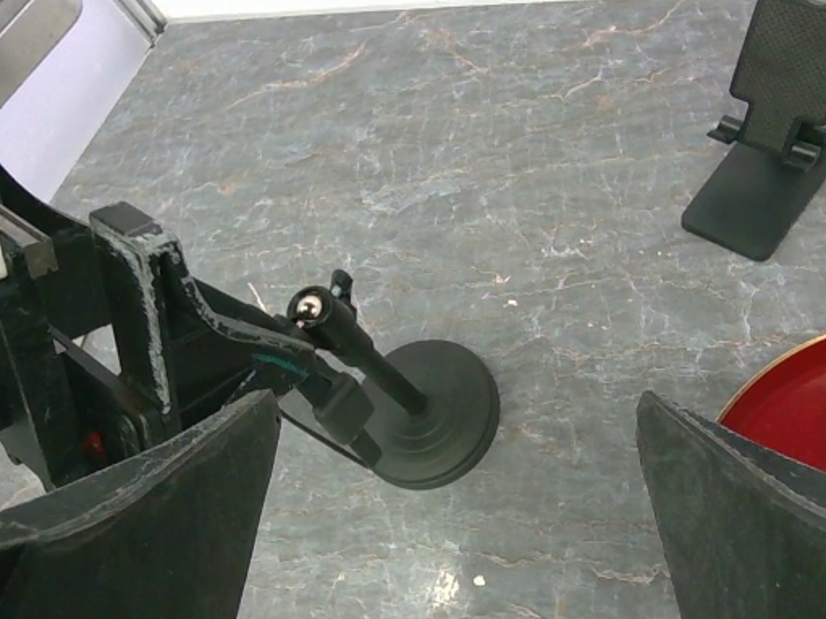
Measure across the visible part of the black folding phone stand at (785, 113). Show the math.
Actual span ≈ 16.2 cm
Edges: (736, 252), (824, 5)
Span in pixels = √((824 − 736)² + (252 − 5)²) = 262 px
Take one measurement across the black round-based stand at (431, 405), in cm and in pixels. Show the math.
Actual span ≈ 10.8 cm
Edges: (429, 342), (435, 487)
Span in pixels = √((435 − 429)² + (487 − 342)²) = 145 px
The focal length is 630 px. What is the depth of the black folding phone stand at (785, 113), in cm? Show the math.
Depth = focal length × actual span ÷ span in pixels = 630 × 16.2 ÷ 262 = 39.0 cm
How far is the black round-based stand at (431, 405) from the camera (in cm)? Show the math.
Depth = focal length × actual span ÷ span in pixels = 630 × 10.8 ÷ 145 = 46.9 cm
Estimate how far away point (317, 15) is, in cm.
76.2
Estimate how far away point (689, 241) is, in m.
0.474
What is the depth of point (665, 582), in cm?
37.4
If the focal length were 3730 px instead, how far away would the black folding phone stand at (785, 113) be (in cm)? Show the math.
Depth = focal length × actual span ÷ span in pixels = 3730 × 16.2 ÷ 262 = 230.6 cm
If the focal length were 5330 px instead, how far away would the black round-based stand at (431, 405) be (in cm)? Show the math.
Depth = focal length × actual span ÷ span in pixels = 5330 × 10.8 ÷ 145 = 397.0 cm
